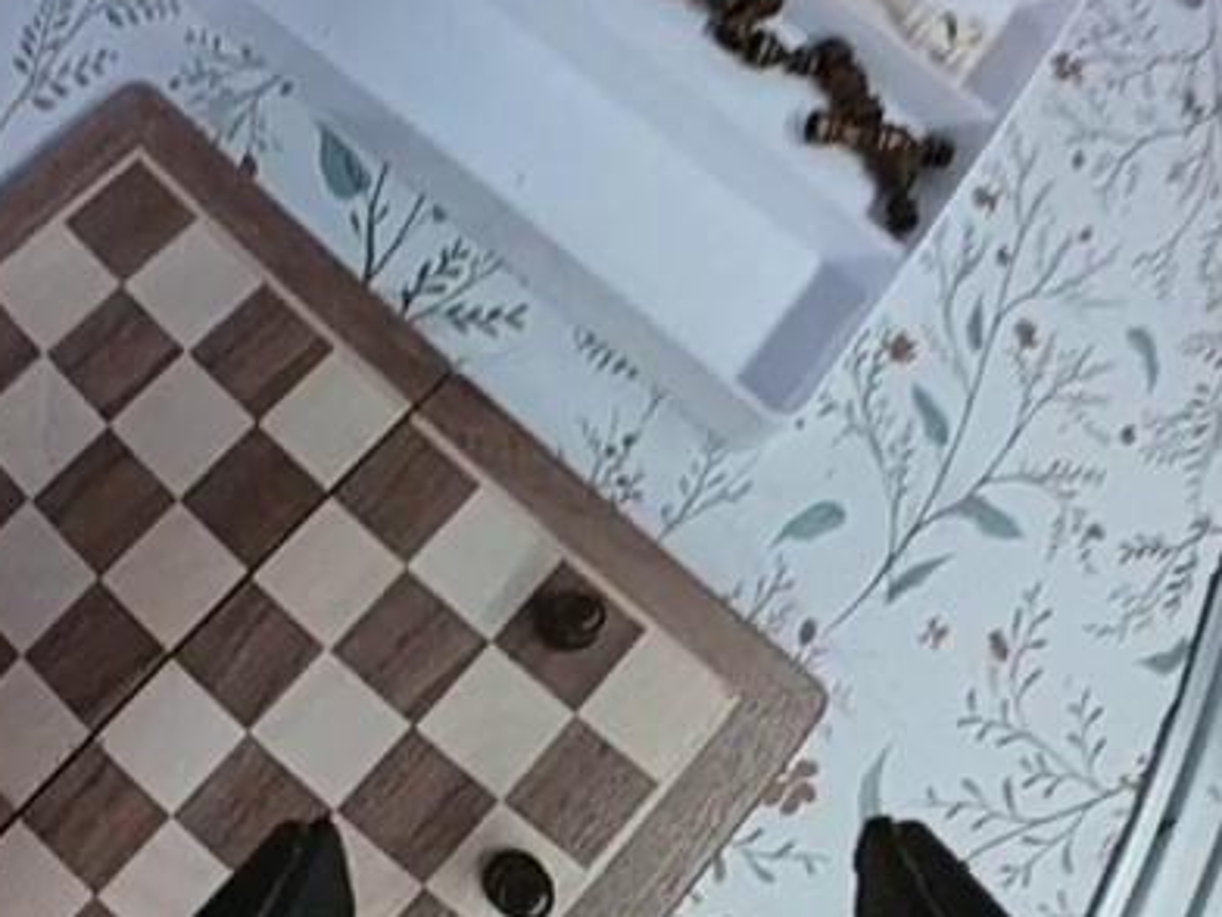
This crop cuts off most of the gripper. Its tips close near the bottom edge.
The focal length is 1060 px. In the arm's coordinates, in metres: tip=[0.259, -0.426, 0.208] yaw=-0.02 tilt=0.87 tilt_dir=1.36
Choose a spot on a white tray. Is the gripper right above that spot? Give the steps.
White tray: at (568, 113)
Where the gripper would land: (453, 802)
Offset right in the picture ≈ 0.030 m
Offset up in the picture ≈ 0.227 m
Picture right, in the arm's axes = (cos(yaw), sin(yaw)) = (cos(-0.02), sin(-0.02)) = (1.000, -0.020)
Picture up, in the arm's axes = (-sin(yaw), cos(yaw)) = (0.020, 1.000)
Move = offset right × picture right + offset up × picture up = 0.030 × (1.000, -0.020) + 0.227 × (0.020, 1.000) = (0.035, 0.226) m
New position = tip + move = (0.259, -0.426) + (0.035, 0.226) = (0.294, -0.200) m
Distance to move = √(0.035² + 0.226²) = 0.229 m
Lined up (within 0.02 m)? 0.229 ≥ 0.02, so no
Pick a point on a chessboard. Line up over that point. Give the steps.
Chessboard: at (126, 559)
Where the gripper would land: (453, 802)
Offset right in the picture ≈ -0.090 m
Offset up in the picture ≈ 0.057 m
Picture right, in the arm's axes = (cos(yaw), sin(yaw)) = (cos(-0.02), sin(-0.02)) = (1.000, -0.020)
Picture up, in the arm's axes = (-sin(yaw), cos(yaw)) = (0.020, 1.000)
Move = offset right × picture right + offset up × picture up = -0.090 × (1.000, -0.020) + 0.057 × (0.020, 1.000) = (-0.089, 0.059) m
New position = tip + move = (0.259, -0.426) + (-0.089, 0.059) = (0.170, -0.367) m
Distance to move = √((-0.089)² + 0.059²) = 0.107 m
Lined up to begin with (within 0.02 m)? 0.107 ≥ 0.02, so no
